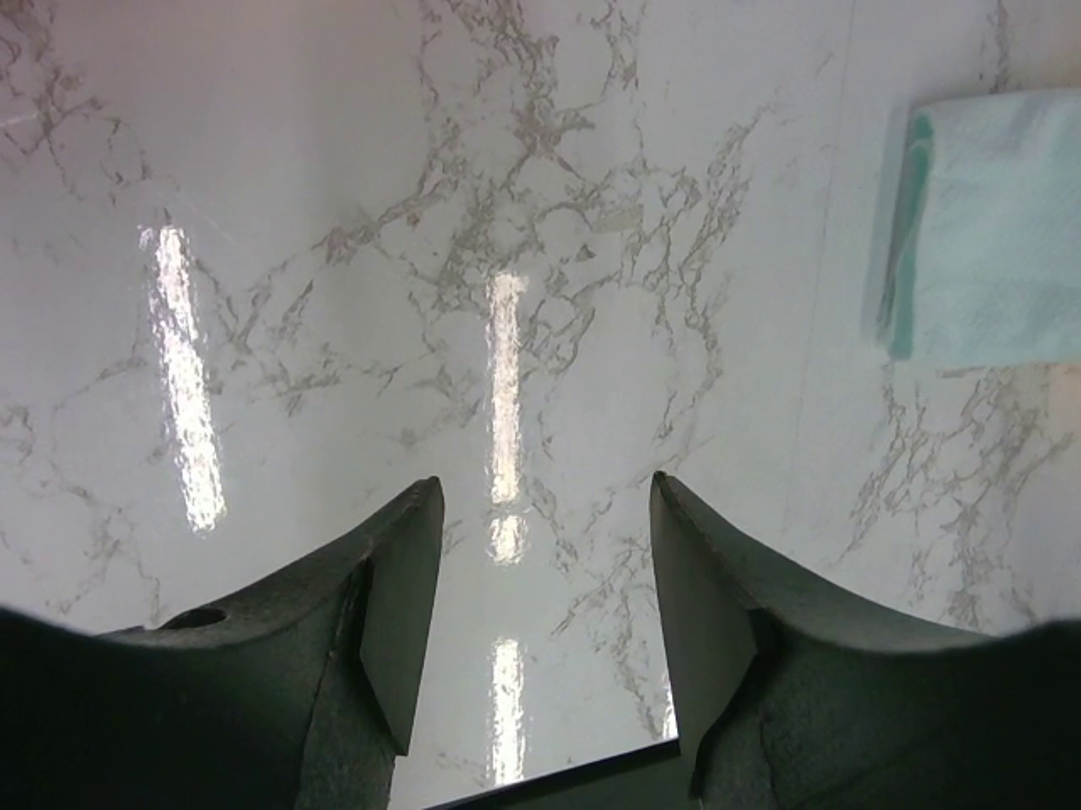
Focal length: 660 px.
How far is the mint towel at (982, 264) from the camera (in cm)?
32.4
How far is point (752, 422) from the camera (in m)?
0.345
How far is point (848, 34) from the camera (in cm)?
30.0
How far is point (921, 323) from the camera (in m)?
0.328
